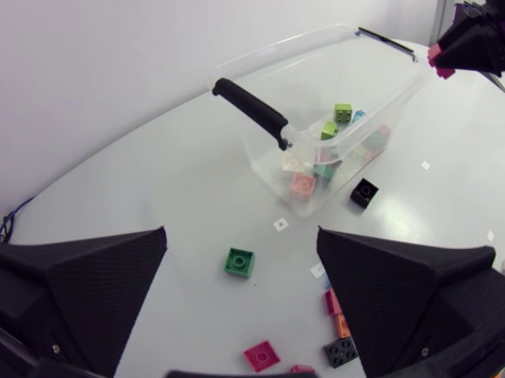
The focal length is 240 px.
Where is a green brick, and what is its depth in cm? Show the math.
Position in the image: (239, 262)
Opposite edges: (225, 259), (252, 266)
Apparent size = sqrt((252 - 225)**2 + (266 - 259)**2) = 28 px
Actual size ~ 3.5 cm
Depth = focal length * actual size / apparent size = 240 * 3.5 / 28 = 30.0 cm
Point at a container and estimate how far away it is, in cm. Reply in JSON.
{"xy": [314, 45], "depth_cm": 32.9}
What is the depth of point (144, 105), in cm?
50.8
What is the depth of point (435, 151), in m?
0.357
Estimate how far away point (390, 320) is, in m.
0.048
